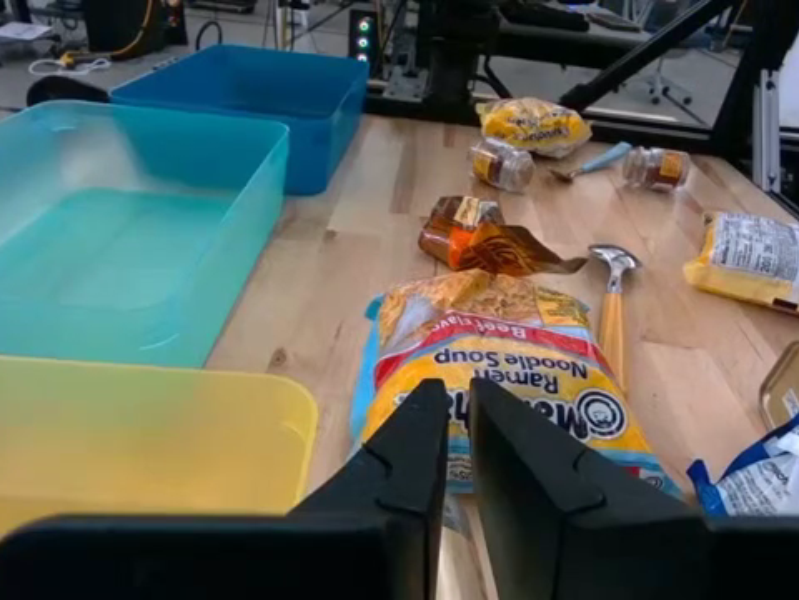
If this photo were flipped left-to-right, on which side would the ramen noodle packet located at (769,264) appear, right or left?
Left.

To hide the jar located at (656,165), which half of the photo should you cover, the left or right?
Right.

If each object's y is its pixel distance from the top edge of the image, which is nearer zero, the ramen noodle packet located at (769,264) or the jar?
The jar.

Would a line sliding down from the top of the photo reach the ramen noodle packet located at (769,264) before the jar?
No.

